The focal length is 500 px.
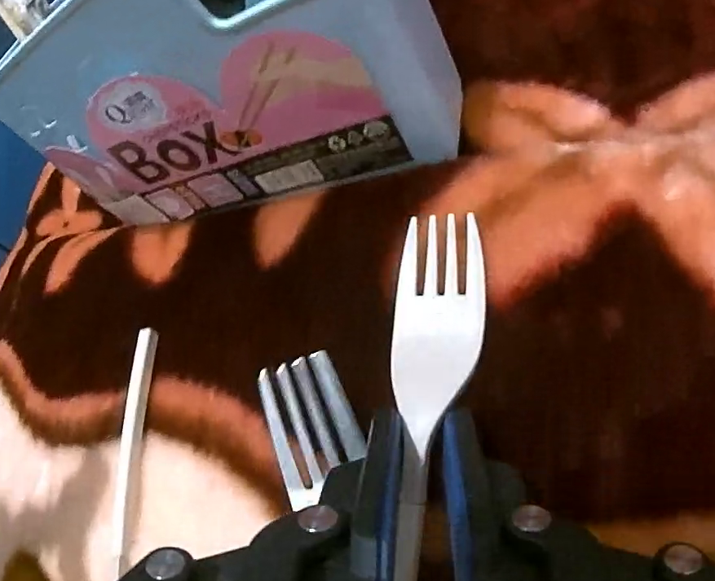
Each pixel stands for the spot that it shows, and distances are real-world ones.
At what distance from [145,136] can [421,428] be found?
14.1cm

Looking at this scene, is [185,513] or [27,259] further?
[27,259]

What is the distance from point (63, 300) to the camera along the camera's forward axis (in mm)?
245

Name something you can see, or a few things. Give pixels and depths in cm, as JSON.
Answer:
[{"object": "cloth", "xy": [703, 302], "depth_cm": 10.1}, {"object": "light blue utensil box", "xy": [246, 90], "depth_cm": 14.7}, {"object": "white chopstick", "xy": [136, 424], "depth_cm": 17.2}, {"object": "metal fork", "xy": [307, 416], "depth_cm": 13.8}, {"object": "white plastic fork", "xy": [438, 319], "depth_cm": 13.1}]

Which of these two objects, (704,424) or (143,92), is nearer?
(704,424)

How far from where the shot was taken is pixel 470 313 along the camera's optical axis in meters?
0.129

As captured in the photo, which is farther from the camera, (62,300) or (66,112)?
(62,300)

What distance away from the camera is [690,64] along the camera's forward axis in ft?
0.473

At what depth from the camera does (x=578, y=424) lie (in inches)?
4.15

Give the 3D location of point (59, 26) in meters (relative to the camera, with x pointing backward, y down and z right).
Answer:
(-0.122, -0.083, -0.098)

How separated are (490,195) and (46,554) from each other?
0.244 m

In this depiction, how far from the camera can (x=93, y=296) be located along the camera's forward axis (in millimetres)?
228

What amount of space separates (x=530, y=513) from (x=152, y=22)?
0.511 ft

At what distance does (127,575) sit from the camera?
0.217 ft

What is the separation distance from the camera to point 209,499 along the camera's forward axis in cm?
14.6

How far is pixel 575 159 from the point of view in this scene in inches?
5.34

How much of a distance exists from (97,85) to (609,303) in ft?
0.572

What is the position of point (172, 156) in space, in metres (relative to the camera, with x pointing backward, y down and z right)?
(-0.178, -0.051, -0.072)
